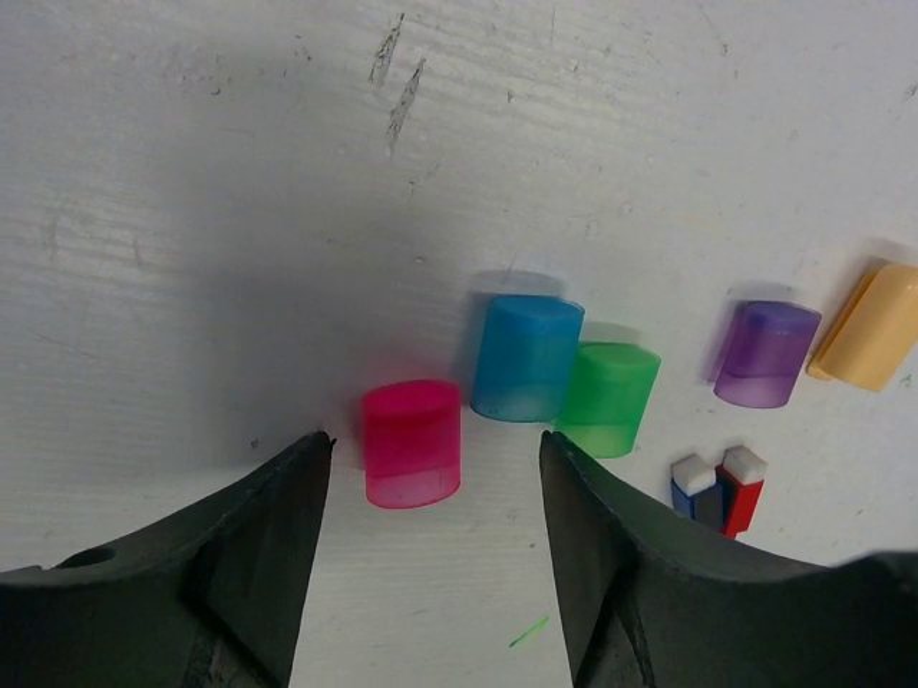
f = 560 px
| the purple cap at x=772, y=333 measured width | 0.9 inches |
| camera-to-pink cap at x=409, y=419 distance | 5.6 inches |
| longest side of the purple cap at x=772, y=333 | 1.3 inches |
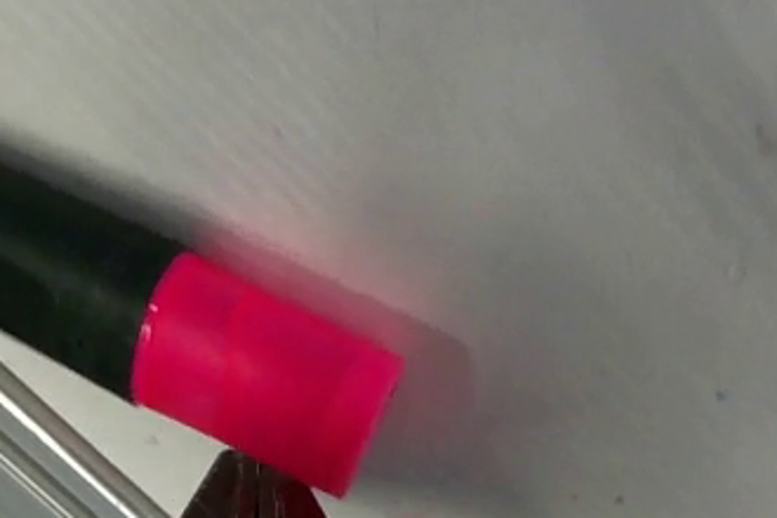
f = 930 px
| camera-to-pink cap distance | 4.7 inches |
